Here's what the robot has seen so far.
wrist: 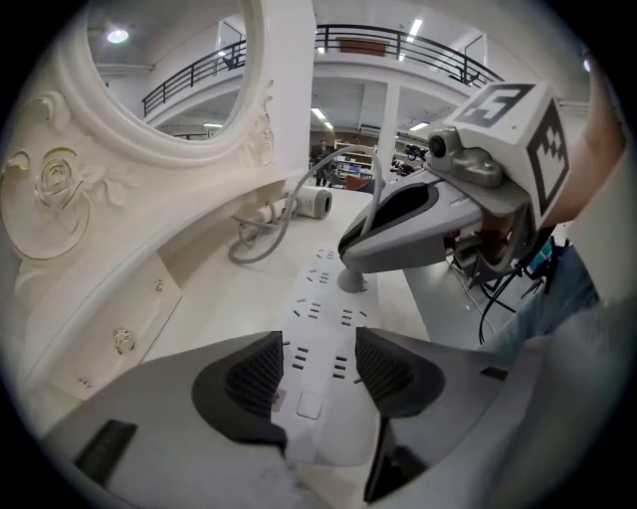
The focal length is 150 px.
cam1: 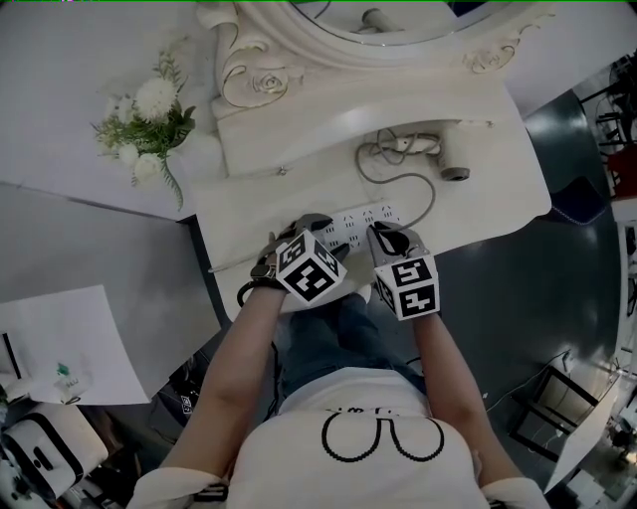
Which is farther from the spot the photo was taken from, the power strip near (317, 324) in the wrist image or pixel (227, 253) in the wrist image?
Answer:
pixel (227, 253) in the wrist image
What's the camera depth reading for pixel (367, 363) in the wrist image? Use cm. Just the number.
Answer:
7.7
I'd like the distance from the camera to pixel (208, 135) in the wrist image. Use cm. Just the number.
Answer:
24.9
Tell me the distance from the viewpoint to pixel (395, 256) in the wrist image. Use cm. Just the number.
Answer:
9.5
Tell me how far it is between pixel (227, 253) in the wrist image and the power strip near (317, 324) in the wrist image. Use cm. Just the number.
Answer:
19.9
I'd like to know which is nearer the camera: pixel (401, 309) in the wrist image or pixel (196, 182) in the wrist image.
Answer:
pixel (401, 309) in the wrist image
